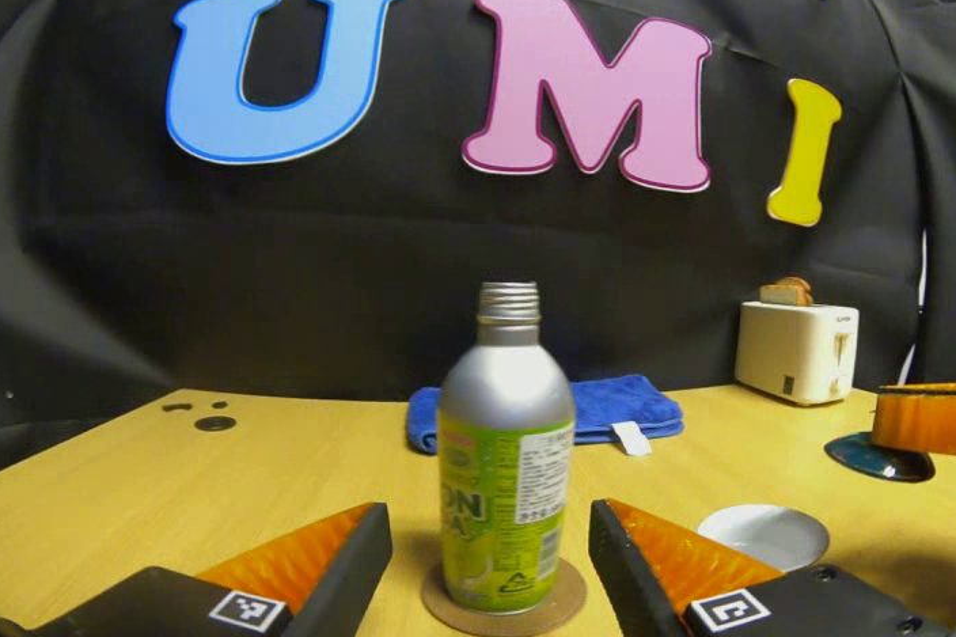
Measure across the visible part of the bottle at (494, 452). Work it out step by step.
True span ≈ 6.1 cm
Edge pixels: (436, 452), (572, 452)
Span in the image = 572 - 436 = 136 px
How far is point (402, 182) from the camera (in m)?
0.477
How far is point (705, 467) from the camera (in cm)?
37.3
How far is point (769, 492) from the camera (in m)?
0.307
